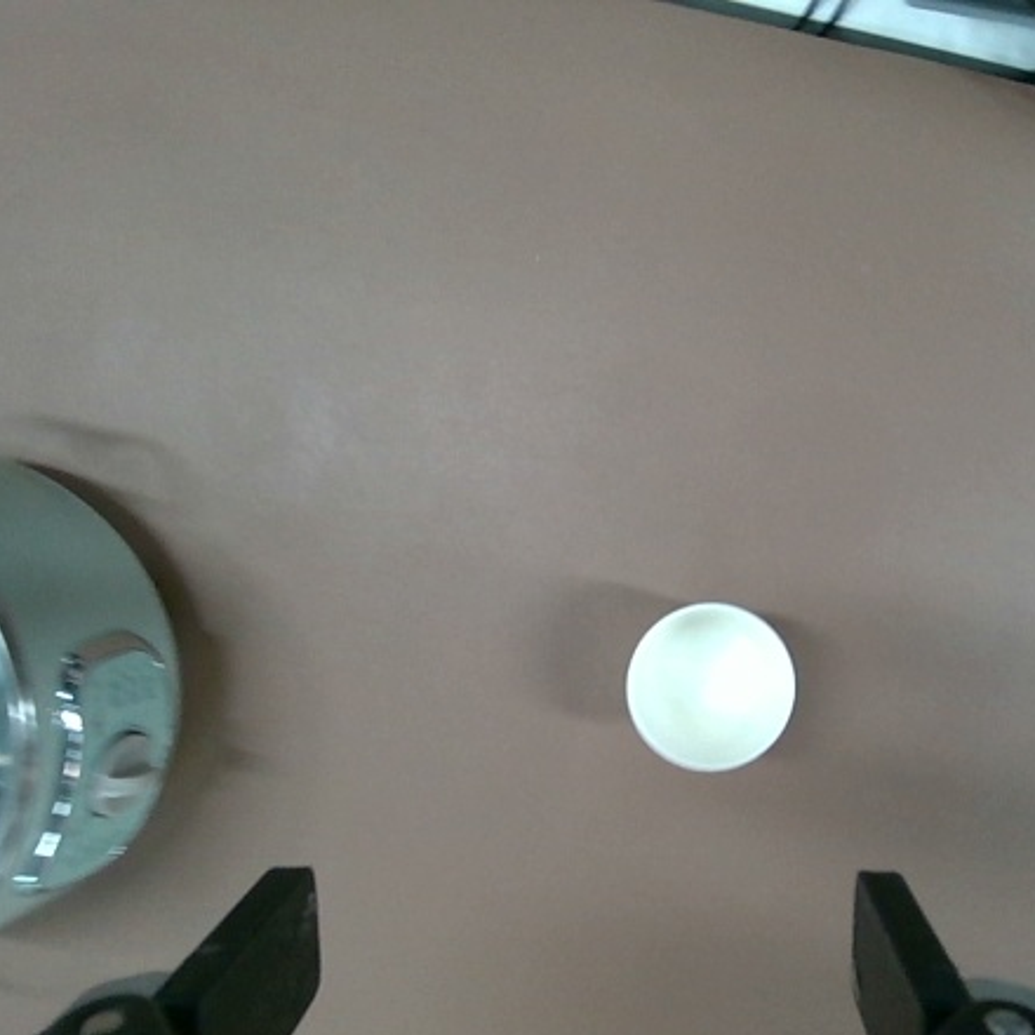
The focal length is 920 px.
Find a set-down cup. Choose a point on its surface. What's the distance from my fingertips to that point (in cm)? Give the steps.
Where the fingertips would meet: pixel (585, 919), depth ~ 16.4 cm
Set-down cup: pixel (711, 688), depth ~ 44.1 cm
Forward = object depth - fingertip depth = 44.1 - 16.4 = 27.7 cm
Right of the fingertips ~ 4.4 cm
Down from the fingertips ~ -0.7 cm
Straight-line distance = sqrt(forward**2 + right**2 + down**2) = sqrt(27.7**2 + 4.4**2 + (-0.7)**2) = 28.1 cm
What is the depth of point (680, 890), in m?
0.510
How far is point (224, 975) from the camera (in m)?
0.120
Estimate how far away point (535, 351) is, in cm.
49.5
